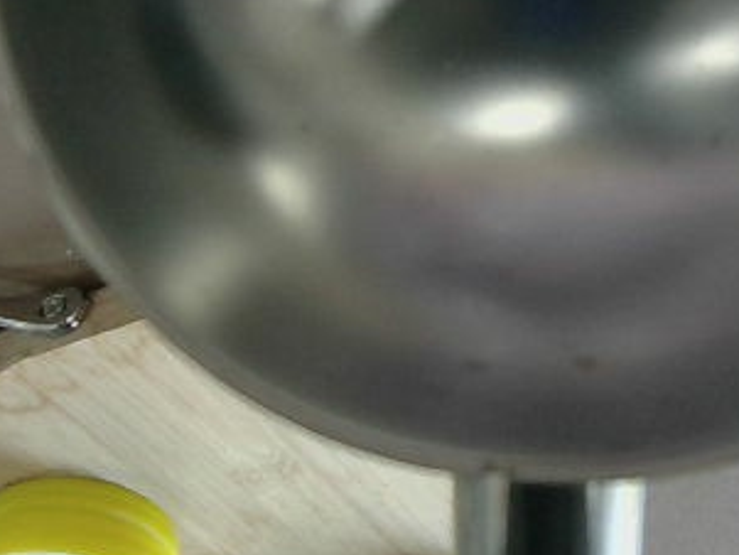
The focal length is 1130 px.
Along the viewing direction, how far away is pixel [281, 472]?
Relative to the camera, pixel [281, 472] sits at a depth of 33.2 cm.
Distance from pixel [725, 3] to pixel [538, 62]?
The direct distance between pixel [538, 62] and pixel [725, 3] works out to 2.0 cm.
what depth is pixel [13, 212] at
From where the picture was taken, pixel [13, 212] is about 27.7 cm away.
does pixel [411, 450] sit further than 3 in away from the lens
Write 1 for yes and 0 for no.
1
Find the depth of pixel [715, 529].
Along the camera's viewing axis, pixel [715, 529] is 38.4 cm out.
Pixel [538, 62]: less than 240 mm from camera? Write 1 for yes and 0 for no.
1
